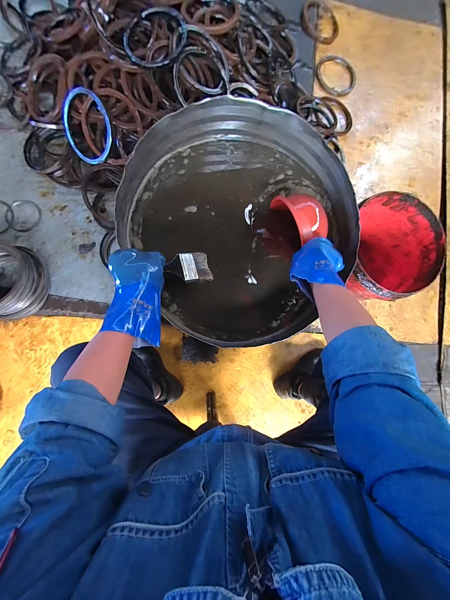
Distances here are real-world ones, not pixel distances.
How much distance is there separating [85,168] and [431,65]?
5.449 ft

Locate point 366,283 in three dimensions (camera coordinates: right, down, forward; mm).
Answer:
(392, -40, 625)

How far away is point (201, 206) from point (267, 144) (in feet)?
0.856

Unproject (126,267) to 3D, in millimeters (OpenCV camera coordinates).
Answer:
(-190, -58, 437)

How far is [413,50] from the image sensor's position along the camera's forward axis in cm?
117.8

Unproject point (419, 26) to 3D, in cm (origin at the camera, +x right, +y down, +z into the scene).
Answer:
(95.2, -132.5, 120.3)

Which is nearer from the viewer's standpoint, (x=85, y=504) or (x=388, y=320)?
(x=85, y=504)

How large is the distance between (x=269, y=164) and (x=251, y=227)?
7.47 inches

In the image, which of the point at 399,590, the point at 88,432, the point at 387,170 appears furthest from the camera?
the point at 387,170

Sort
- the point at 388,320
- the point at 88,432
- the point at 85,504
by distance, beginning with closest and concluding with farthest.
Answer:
the point at 85,504 < the point at 88,432 < the point at 388,320

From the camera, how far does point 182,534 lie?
194 mm

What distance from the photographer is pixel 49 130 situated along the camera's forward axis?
2.942 feet

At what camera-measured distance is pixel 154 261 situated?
45.3 centimetres

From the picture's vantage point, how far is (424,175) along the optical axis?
1031mm

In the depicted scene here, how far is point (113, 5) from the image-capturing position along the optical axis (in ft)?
2.671

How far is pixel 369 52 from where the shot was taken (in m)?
1.156

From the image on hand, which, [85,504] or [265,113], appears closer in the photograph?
[85,504]

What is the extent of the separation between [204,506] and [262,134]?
2.581 ft

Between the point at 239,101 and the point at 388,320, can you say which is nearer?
the point at 239,101

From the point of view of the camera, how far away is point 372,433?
0.211 meters

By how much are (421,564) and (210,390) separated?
751 millimetres

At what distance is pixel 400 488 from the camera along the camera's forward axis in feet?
0.575

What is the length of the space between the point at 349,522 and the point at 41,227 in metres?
1.157
